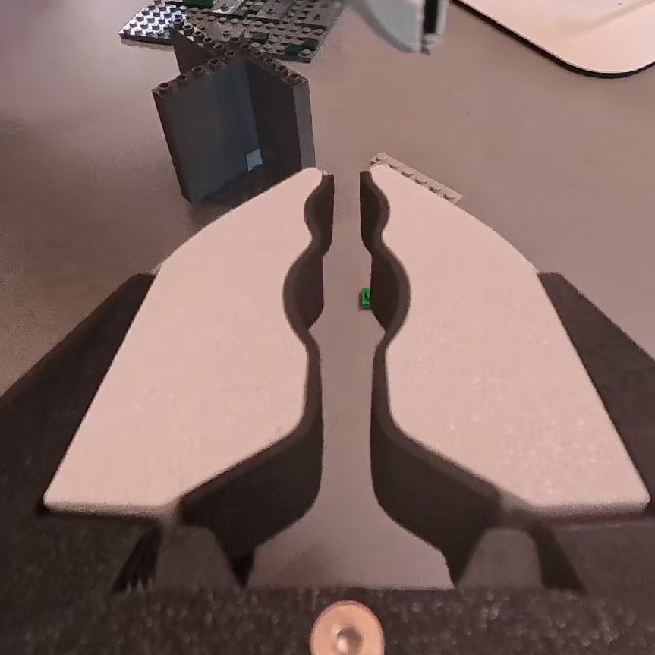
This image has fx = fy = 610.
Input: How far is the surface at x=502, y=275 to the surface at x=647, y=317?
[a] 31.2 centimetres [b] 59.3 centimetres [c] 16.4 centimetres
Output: c
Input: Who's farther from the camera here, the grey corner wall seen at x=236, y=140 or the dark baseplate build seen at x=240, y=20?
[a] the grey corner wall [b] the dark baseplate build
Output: b
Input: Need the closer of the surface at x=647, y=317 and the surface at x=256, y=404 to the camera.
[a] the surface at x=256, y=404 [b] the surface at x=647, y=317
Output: a
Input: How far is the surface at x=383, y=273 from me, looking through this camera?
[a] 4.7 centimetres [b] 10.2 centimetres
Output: b
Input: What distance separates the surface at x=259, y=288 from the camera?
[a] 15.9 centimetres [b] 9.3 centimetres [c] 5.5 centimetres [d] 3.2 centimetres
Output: b
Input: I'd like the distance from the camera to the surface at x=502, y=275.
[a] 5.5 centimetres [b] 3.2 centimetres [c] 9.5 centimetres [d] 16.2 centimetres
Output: c
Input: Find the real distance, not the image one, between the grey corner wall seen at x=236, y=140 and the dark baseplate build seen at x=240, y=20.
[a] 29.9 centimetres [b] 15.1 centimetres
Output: b
